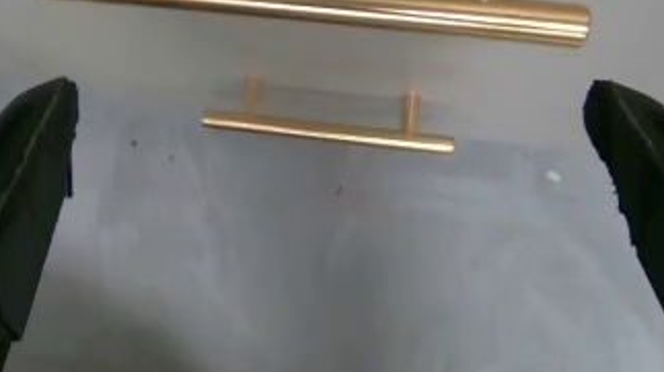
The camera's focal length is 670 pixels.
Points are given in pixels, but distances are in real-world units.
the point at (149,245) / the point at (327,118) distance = 26 cm.
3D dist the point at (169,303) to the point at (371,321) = 18 cm.
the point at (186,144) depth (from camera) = 62 cm.
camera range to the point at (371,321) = 61 cm.
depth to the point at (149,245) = 62 cm.
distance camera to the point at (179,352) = 62 cm.
